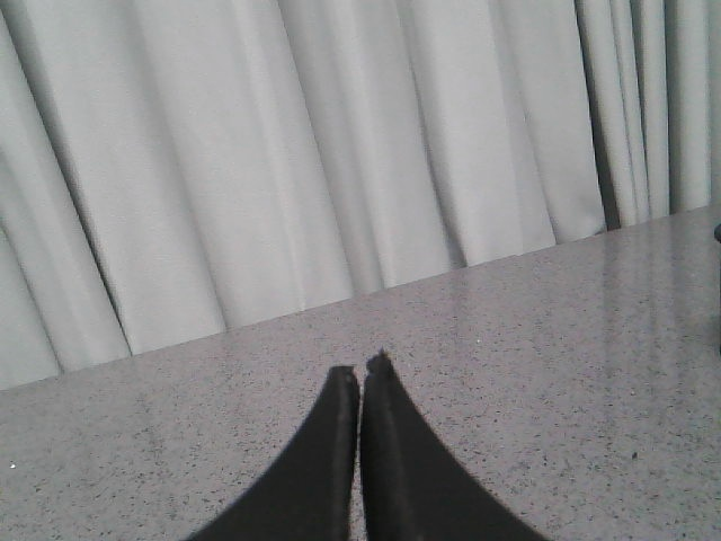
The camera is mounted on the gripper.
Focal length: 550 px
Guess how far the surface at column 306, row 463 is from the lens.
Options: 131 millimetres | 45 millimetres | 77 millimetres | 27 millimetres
77 millimetres
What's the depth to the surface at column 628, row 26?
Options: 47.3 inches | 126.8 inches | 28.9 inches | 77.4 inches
28.9 inches
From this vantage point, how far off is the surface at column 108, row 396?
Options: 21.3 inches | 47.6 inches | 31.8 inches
21.3 inches
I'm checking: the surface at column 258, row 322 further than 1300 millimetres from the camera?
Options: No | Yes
No
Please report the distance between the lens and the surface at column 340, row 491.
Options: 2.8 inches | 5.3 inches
2.8 inches
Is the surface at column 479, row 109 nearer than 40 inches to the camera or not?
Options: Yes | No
Yes
